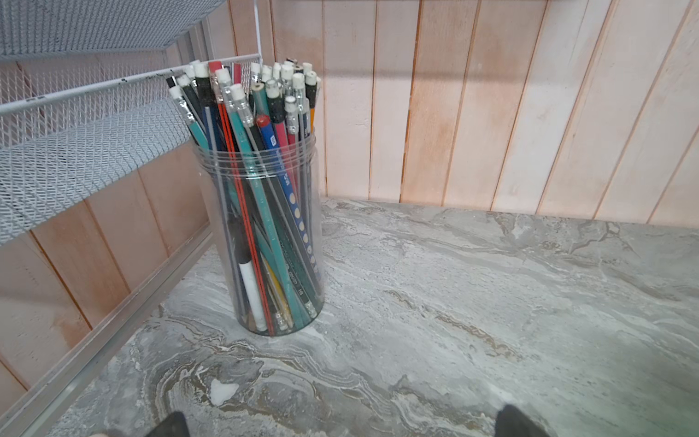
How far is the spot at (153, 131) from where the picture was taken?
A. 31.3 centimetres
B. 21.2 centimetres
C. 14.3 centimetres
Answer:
B.
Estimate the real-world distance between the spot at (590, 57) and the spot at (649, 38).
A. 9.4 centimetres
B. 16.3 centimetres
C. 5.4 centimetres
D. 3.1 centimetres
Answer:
C.
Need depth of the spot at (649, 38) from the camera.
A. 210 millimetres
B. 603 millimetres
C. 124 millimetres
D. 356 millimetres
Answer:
D.
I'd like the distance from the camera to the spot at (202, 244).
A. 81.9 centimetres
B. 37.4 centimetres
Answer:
B.
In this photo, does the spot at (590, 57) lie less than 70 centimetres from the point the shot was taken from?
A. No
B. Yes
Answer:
B.
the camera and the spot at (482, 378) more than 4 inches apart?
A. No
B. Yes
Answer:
B.
